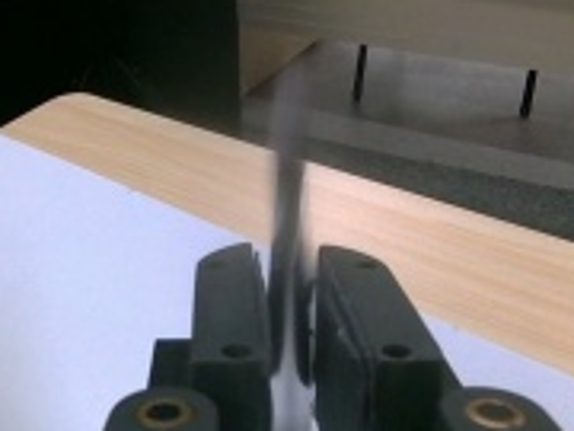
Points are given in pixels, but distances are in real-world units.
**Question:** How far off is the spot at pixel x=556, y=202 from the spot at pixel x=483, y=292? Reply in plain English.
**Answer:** Straight-line distance, the spot at pixel x=483, y=292 to the spot at pixel x=556, y=202: 121.3 centimetres.

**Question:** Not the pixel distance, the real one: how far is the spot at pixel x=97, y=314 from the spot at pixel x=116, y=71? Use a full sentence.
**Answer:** The distance separating the spot at pixel x=97, y=314 and the spot at pixel x=116, y=71 is roughly 103.5 centimetres.

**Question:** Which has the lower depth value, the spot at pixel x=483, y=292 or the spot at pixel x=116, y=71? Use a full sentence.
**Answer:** In the comparison between the spot at pixel x=483, y=292 and the spot at pixel x=116, y=71, the closer to the camera is the spot at pixel x=483, y=292.

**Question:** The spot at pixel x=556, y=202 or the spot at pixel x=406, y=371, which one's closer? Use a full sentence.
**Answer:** Between the spot at pixel x=406, y=371 and the spot at pixel x=556, y=202, the lens is nearest to the spot at pixel x=406, y=371.

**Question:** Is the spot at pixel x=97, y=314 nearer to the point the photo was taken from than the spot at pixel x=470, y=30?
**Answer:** Yes

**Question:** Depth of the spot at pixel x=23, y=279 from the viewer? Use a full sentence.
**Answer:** From the viewpoint of this photo, the spot at pixel x=23, y=279 is 34.2 centimetres away.

